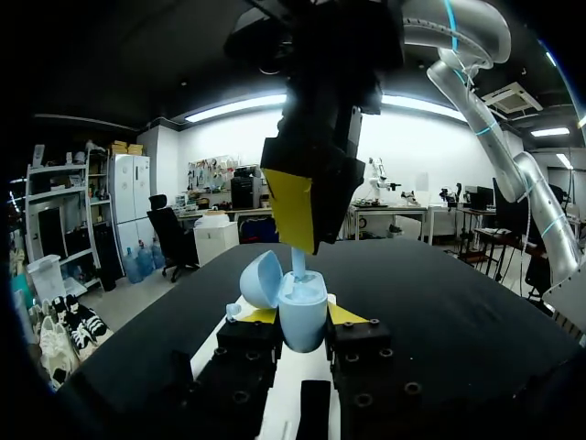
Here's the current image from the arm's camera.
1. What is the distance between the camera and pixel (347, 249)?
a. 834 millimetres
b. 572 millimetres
b.
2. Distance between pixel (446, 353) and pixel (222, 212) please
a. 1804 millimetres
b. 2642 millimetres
b.
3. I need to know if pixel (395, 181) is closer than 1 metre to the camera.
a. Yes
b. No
b.
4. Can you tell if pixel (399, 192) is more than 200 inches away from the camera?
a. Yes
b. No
b.
